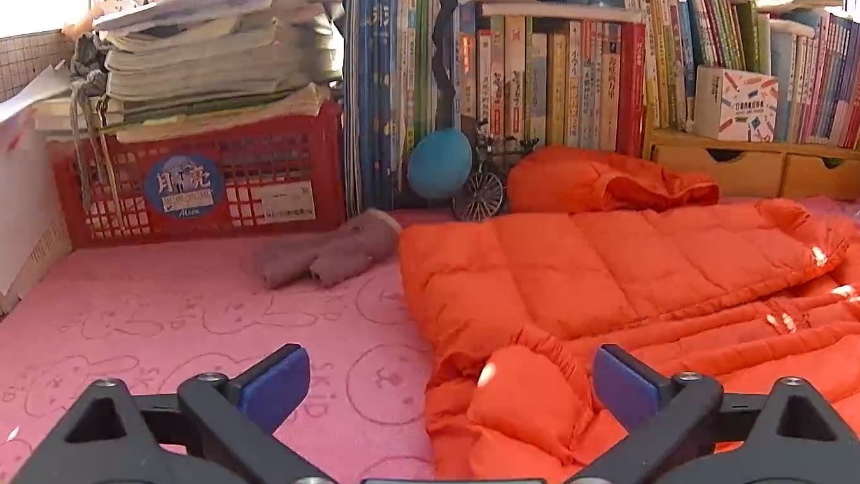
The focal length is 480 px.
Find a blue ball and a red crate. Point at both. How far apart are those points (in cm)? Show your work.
Blue ball: at (440, 163), depth ≈ 49.1 cm
Red crate: at (256, 178), depth ≈ 47.8 cm
Difference in the image plane ≈ 19.8 cm
Depth difference = 49.1 - 47.8 = 1.3 cm
Straight-line distance = √(difference in the image plane² + depth difference²) = √(19.8² + 1.3²) = 19.8 cm
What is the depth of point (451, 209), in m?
0.539
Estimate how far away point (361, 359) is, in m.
0.309
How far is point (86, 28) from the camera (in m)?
0.426
